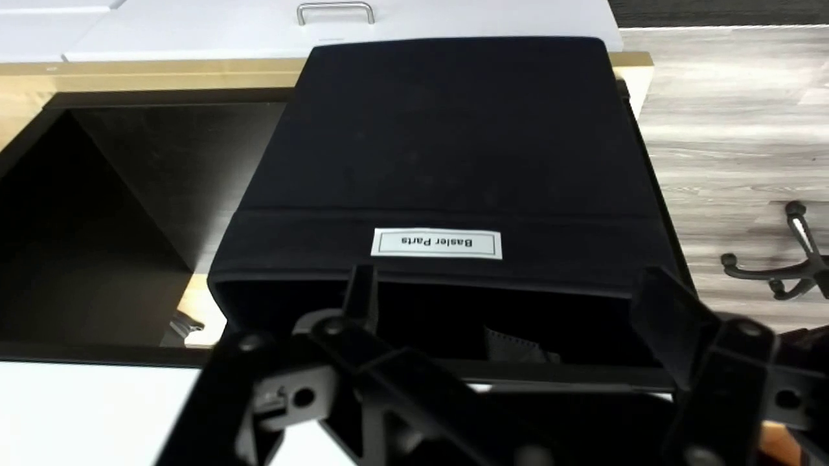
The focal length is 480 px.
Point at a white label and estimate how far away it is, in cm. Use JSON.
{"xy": [436, 243], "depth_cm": 32.7}
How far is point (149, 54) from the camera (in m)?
0.665
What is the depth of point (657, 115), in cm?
165.0
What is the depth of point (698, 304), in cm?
12.9
